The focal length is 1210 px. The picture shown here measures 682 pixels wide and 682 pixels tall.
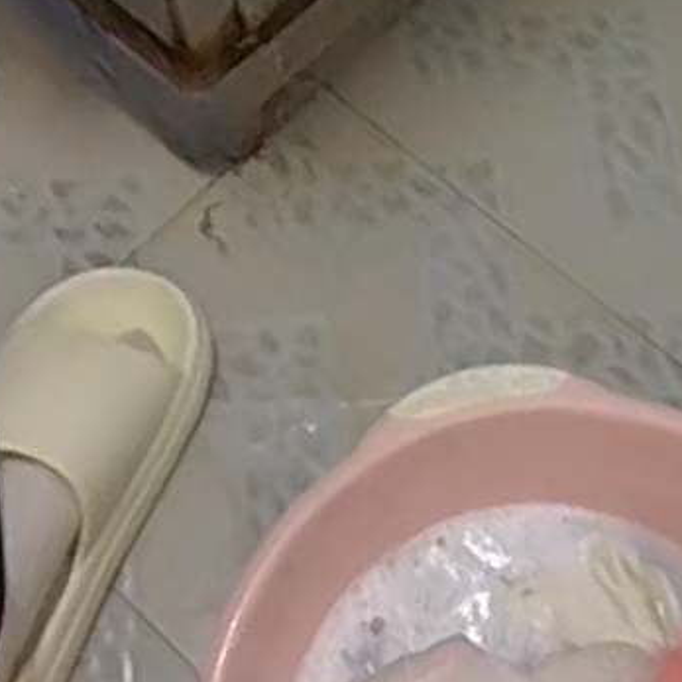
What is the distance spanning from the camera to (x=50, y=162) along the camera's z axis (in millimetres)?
722

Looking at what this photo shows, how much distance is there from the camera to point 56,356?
0.639 m

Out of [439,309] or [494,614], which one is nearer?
[494,614]

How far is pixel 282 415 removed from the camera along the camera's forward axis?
0.675 m

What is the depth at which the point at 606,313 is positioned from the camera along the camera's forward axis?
2.269 feet

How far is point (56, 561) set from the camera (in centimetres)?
59.4

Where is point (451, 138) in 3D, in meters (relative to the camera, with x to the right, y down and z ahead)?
(0.067, -0.123, 0.731)

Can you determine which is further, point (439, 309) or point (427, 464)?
point (439, 309)

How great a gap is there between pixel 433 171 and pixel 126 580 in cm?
29.4

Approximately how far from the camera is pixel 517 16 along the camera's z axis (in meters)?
0.756

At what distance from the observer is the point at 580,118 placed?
0.733 meters

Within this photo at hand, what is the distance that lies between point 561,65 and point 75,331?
0.337 m

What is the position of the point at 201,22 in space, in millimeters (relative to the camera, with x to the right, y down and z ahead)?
(-73, -166, 631)

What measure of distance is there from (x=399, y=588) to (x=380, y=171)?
25.7 centimetres

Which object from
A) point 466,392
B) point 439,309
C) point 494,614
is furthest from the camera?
point 439,309

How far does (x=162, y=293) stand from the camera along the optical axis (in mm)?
662

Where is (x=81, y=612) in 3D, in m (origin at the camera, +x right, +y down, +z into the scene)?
(-0.130, 0.136, 0.617)

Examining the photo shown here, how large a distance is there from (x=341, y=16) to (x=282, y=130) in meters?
0.078

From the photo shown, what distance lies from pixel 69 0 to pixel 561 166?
0.989 feet

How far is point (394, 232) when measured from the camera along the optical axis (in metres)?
0.714

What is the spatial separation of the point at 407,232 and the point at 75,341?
202 mm

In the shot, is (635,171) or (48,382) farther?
(635,171)

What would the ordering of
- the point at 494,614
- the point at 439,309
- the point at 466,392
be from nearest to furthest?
the point at 466,392 < the point at 494,614 < the point at 439,309
